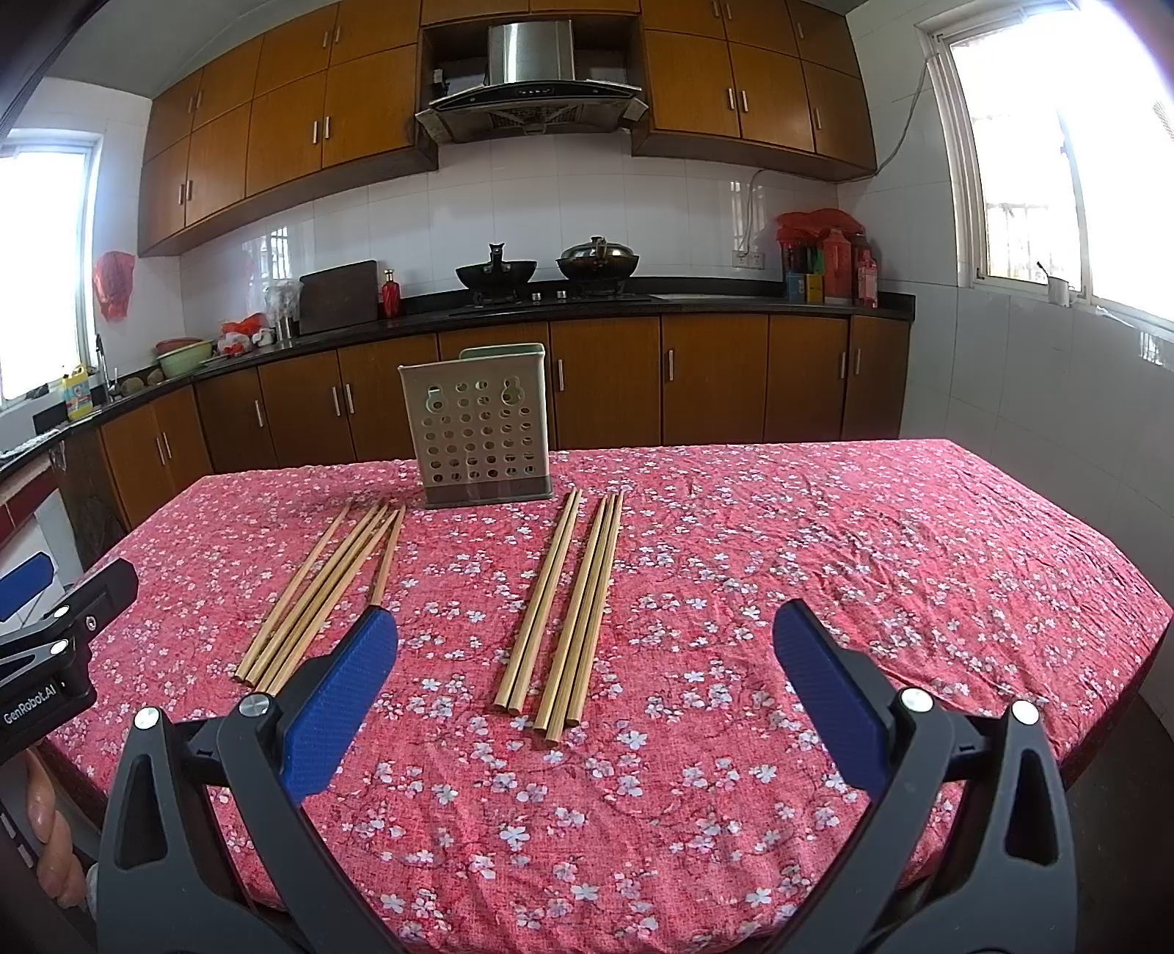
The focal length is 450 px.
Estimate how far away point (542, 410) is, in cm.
41.1
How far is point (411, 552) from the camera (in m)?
0.360
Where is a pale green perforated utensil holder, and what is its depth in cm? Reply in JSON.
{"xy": [480, 425], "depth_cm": 40.7}
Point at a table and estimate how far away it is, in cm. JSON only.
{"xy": [917, 550], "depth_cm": 31.2}
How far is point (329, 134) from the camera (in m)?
1.202
